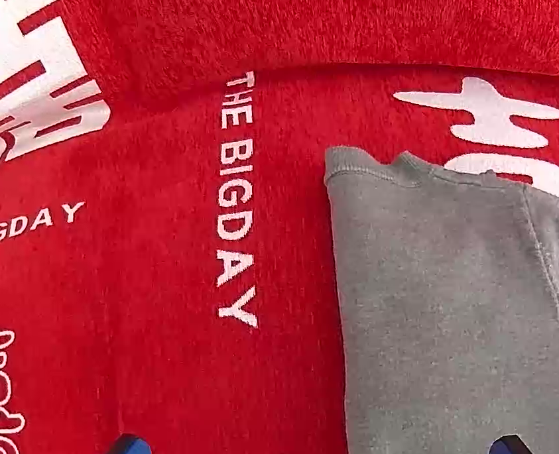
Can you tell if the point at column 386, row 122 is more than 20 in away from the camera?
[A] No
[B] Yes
[A]
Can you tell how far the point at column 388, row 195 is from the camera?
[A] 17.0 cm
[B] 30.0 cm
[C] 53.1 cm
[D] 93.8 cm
[B]
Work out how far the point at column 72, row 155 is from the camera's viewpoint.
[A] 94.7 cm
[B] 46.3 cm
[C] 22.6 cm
[B]
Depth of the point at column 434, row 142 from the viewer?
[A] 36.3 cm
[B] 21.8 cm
[A]
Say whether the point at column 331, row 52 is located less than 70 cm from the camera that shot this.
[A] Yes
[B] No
[A]
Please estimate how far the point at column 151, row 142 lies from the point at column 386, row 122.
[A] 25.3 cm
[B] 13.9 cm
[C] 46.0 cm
[A]
